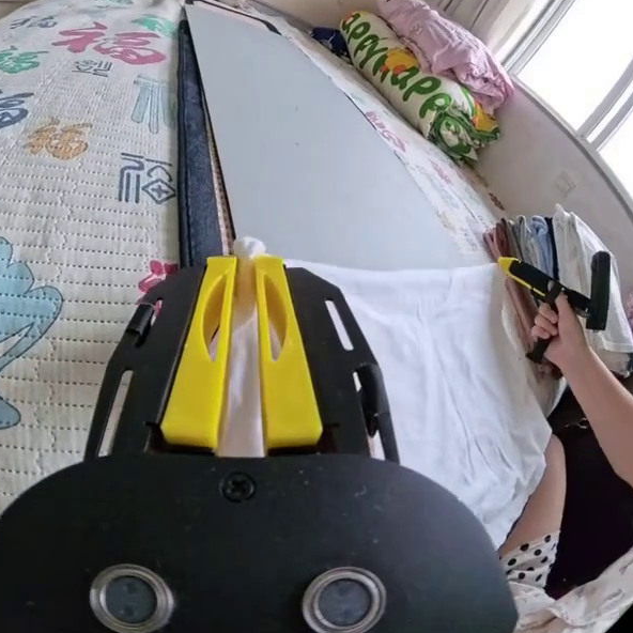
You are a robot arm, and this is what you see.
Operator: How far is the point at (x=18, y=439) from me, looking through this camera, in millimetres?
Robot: 156 millimetres
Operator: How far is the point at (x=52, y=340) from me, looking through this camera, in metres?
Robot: 0.203 metres
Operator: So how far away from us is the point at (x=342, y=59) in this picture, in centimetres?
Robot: 182.7 centimetres
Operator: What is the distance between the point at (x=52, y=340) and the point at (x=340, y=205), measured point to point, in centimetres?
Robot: 47.2 centimetres
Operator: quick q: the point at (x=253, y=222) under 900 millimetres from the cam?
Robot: yes
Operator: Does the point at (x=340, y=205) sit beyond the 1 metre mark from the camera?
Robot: no
